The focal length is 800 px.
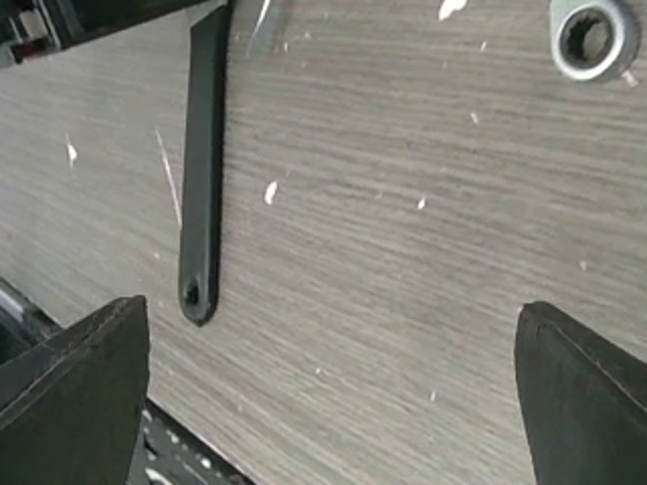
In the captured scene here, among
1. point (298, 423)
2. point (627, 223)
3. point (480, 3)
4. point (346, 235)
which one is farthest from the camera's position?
point (298, 423)

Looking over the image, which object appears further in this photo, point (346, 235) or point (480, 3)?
point (346, 235)

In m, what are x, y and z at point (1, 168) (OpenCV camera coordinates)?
(-0.219, -0.050, 0.542)

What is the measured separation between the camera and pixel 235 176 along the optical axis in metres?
0.334

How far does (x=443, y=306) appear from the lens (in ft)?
0.815

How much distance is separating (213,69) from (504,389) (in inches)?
7.35

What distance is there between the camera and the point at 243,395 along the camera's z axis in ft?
1.082

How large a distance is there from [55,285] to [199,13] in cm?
20.4

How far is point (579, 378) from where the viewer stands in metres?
0.110

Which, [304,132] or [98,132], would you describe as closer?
[304,132]

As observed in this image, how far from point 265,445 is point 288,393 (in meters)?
0.026

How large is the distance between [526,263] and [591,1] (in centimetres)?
7.3

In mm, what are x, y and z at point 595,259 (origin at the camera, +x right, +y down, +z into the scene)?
(72, 5, 209)

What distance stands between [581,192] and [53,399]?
0.507ft

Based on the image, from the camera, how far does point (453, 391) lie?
0.806 feet

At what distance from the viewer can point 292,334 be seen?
1.002 ft

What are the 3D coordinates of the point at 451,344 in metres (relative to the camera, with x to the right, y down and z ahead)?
(0.040, 0.032, 0.246)

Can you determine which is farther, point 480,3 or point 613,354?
point 480,3

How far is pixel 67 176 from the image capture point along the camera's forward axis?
461 mm

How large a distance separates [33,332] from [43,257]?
1.84 inches

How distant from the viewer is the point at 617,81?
0.204m

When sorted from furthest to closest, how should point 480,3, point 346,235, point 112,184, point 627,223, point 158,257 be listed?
point 112,184, point 158,257, point 346,235, point 480,3, point 627,223

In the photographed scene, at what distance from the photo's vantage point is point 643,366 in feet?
0.352
